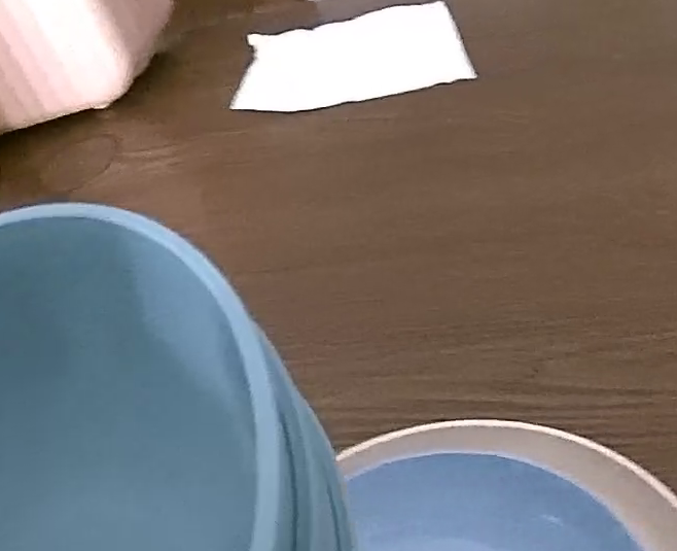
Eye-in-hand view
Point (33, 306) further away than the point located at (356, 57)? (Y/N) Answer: N.
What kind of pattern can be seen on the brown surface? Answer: It has a streaky wood-grain pattern.
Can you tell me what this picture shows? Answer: A blue, rounded, hollow object and a round item with a blue inside and a pale rim are seen over a dark brown surface, with a flat white piece and part of a pinkish object near the top.
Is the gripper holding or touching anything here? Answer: No gripper fingers can be clearly made out, so it isn't possible to tell whether anything is being held.
